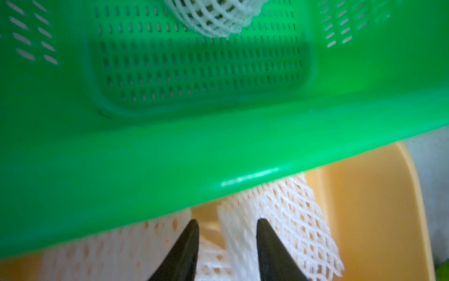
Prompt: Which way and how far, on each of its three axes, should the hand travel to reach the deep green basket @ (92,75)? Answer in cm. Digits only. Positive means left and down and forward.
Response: [+9.2, -7.6, +5.2]

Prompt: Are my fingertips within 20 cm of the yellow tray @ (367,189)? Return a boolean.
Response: true

